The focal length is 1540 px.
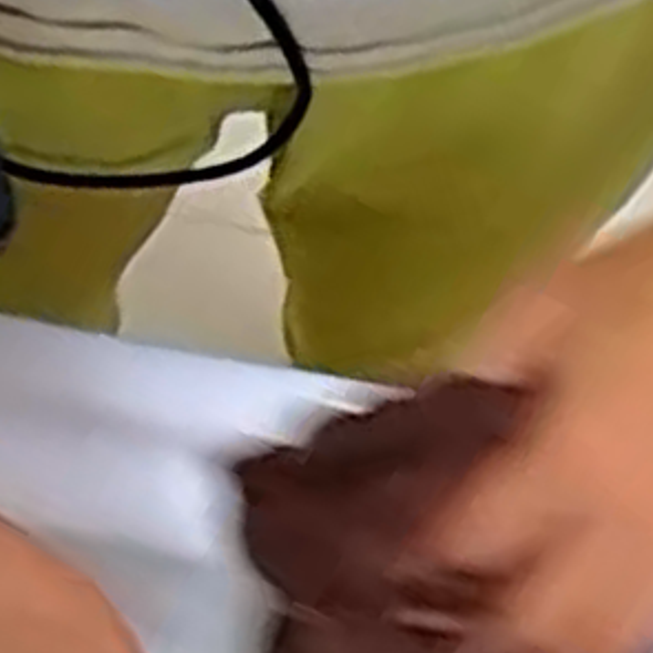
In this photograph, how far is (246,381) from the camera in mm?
496

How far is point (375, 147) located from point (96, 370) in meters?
0.173

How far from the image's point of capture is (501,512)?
1.482ft

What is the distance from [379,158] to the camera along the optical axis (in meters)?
0.618

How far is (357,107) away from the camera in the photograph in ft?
1.937

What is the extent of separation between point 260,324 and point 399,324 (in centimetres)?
31.0

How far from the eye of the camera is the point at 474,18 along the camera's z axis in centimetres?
45.4

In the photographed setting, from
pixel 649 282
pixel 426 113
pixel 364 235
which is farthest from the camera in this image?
pixel 364 235

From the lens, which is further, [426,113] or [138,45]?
[426,113]

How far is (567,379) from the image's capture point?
17.54 inches

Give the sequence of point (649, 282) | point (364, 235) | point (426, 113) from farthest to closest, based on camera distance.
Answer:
point (364, 235) → point (426, 113) → point (649, 282)

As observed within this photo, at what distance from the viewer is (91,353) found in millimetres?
492

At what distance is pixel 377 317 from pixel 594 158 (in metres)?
0.218

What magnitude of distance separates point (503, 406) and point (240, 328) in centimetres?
62.1

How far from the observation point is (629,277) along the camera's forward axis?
44.4 centimetres

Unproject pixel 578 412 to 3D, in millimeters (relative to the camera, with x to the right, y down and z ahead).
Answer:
(71, 25, 444)

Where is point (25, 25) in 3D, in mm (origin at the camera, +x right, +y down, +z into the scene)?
(-89, -89, 458)

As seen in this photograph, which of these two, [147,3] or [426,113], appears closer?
[147,3]

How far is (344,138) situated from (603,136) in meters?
0.100

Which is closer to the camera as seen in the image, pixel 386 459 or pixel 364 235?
pixel 386 459

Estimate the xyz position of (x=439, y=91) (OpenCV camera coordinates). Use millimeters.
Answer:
(39, -83, 566)

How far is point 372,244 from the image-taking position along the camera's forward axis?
69.4cm

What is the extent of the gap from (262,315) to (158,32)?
61.1cm
